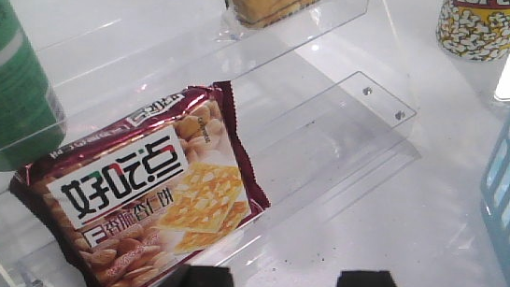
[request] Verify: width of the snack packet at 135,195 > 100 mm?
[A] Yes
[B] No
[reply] [A] Yes
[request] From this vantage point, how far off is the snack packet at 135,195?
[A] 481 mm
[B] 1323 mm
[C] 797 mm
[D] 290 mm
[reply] [D] 290 mm
